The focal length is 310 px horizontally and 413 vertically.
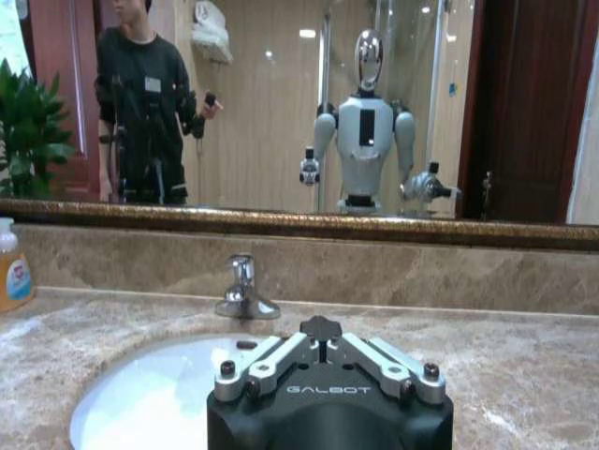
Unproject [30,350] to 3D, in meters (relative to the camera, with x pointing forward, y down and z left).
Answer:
(0.535, 0.161, 0.480)

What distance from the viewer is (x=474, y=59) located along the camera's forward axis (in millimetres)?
1735

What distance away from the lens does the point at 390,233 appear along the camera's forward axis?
28.37 inches

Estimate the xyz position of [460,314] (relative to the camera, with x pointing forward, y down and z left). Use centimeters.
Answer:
(73.1, 15.6, -38.0)

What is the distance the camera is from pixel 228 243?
0.71 meters

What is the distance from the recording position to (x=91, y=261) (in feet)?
2.33

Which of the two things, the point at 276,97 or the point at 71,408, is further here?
the point at 276,97

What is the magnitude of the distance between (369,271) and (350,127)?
778 millimetres

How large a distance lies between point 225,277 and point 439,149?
1756 millimetres

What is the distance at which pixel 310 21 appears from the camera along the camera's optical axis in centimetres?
253.8

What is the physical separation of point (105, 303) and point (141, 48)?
1.01m

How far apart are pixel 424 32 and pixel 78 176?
95.78 inches

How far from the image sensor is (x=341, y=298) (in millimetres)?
738

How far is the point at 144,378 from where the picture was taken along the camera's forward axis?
1.712 ft

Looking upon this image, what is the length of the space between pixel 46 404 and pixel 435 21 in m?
2.53

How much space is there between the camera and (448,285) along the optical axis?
73.9 centimetres

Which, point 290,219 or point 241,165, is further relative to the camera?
point 241,165

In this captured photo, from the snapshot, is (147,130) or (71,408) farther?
(147,130)

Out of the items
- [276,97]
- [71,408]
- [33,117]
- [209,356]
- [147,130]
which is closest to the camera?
[71,408]

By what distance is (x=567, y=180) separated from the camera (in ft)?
3.88

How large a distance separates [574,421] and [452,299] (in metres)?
0.29

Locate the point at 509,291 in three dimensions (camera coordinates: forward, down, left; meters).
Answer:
(0.741, 0.116, -0.507)

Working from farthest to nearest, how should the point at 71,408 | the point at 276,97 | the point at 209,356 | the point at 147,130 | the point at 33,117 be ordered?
1. the point at 276,97
2. the point at 147,130
3. the point at 33,117
4. the point at 209,356
5. the point at 71,408
